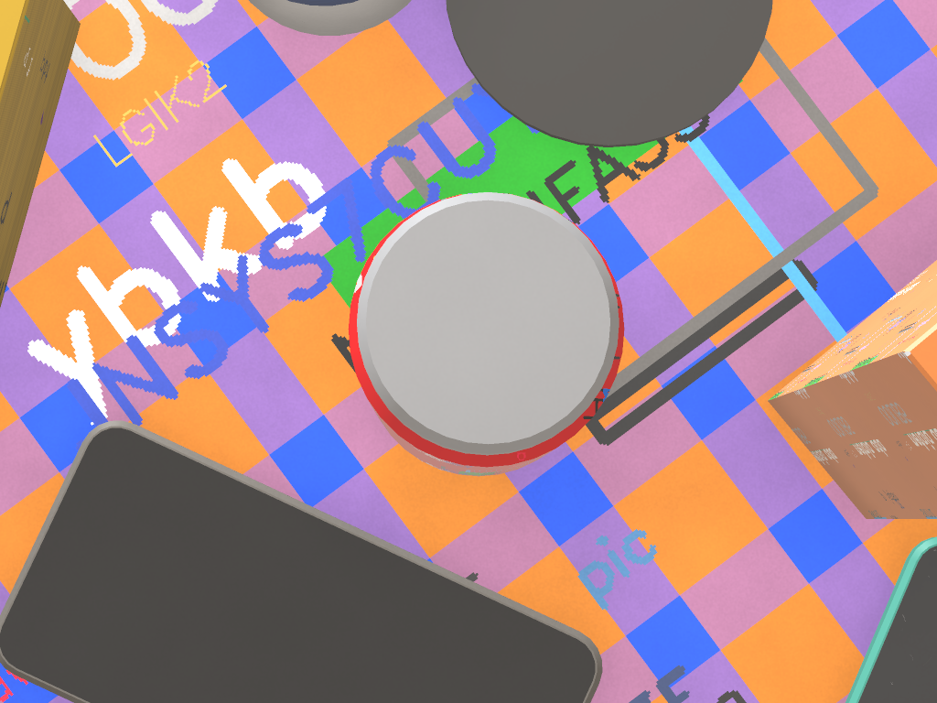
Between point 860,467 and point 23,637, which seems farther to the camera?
point 23,637

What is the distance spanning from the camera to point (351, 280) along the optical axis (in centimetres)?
67.4

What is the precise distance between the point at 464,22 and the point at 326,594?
15.8cm

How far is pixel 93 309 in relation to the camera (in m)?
0.673

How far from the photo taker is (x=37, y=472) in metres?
0.670

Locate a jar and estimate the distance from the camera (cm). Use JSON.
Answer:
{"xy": [485, 332], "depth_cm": 53.3}

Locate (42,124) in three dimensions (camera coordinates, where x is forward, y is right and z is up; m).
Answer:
(0.663, -0.113, 0.060)

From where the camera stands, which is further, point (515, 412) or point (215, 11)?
point (215, 11)

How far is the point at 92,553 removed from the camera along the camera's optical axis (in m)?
0.660

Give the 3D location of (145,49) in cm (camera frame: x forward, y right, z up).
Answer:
(67.8, -8.8, 8.2)

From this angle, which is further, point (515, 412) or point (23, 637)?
point (23, 637)

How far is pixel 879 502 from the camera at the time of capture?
0.630m

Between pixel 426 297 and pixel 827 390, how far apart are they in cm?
10.5

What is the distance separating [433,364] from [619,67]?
0.170m

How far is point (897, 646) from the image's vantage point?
661 mm

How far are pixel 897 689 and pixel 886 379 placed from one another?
17.4cm

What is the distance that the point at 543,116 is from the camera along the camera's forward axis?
67.4 cm

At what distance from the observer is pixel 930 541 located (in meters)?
0.664
